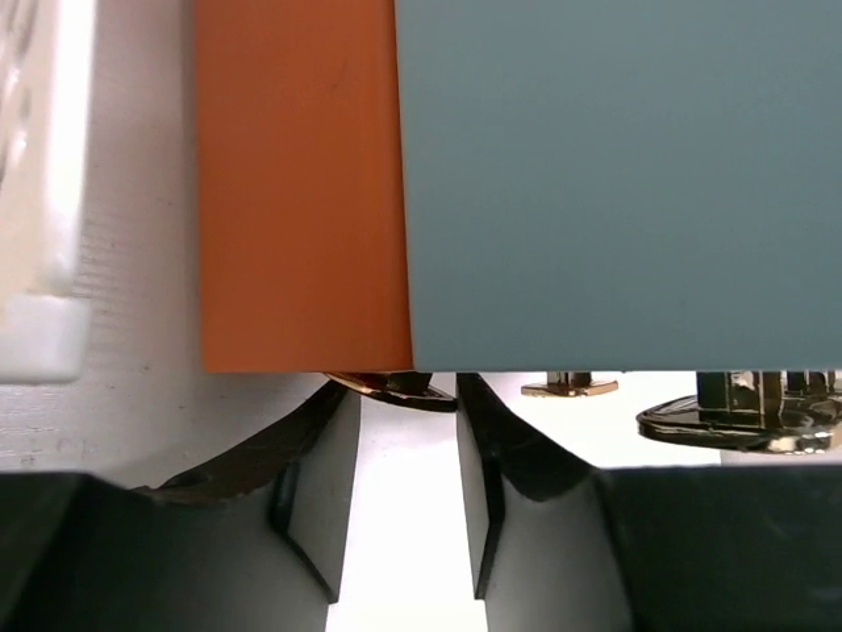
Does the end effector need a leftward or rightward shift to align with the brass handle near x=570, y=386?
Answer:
right
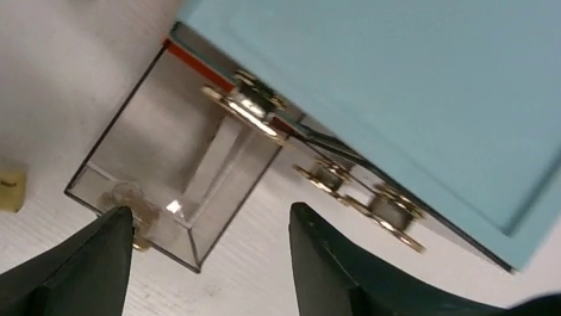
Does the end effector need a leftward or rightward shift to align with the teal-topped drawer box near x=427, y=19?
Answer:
right
